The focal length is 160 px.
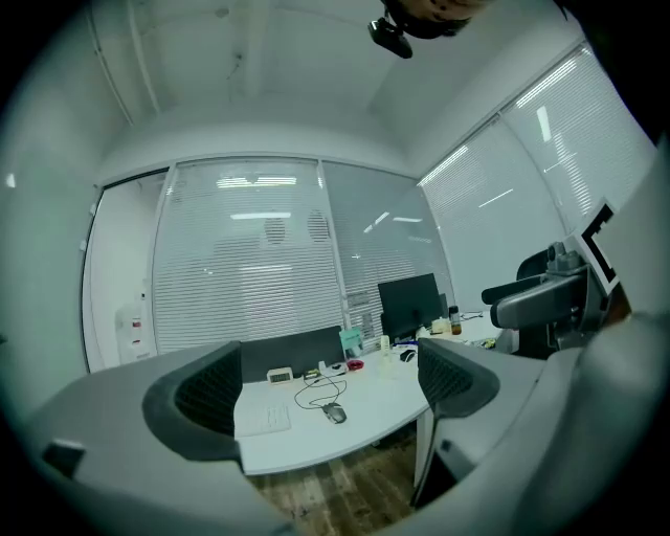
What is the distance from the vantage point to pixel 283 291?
1.01m

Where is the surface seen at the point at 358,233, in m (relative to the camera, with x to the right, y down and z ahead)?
(0.203, -0.264, 1.273)

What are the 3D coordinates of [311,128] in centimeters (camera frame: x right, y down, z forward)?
(-23.7, -147.1, 136.6)

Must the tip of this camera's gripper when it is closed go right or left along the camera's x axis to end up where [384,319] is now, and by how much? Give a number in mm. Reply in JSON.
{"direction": "right", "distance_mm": 370}

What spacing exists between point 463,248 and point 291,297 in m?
1.74

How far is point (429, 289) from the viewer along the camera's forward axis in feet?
3.95

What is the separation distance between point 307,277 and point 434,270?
1.29m

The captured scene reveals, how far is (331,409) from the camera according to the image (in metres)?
0.47

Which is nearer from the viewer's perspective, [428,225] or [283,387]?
[283,387]

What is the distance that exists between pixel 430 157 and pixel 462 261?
1.27 metres

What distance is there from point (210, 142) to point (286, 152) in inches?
28.79

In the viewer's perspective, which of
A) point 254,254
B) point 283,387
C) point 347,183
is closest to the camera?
point 283,387

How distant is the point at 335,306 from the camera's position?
109.8 cm

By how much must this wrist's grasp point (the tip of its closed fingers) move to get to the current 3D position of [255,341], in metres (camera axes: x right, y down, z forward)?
(-0.467, 0.395, 0.721)

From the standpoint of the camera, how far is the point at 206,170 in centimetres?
99.4

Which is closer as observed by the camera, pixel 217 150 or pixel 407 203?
pixel 217 150

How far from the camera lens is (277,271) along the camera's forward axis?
3.371ft

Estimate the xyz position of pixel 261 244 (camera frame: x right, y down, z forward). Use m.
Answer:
(-0.499, -0.150, 1.030)

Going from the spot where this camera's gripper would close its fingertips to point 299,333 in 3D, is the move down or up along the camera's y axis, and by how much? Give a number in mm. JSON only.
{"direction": "down", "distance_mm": 363}

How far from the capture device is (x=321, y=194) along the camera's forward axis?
125.9 cm

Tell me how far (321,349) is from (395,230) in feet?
3.86

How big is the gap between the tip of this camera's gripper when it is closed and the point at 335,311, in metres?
1.01

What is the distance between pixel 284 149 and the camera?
47.55 inches

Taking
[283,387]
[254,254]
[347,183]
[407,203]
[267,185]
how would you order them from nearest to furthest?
[283,387] < [254,254] < [267,185] < [347,183] < [407,203]

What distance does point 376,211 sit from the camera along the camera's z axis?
54.61 inches

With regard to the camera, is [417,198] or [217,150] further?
[417,198]

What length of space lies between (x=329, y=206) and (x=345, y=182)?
349 mm
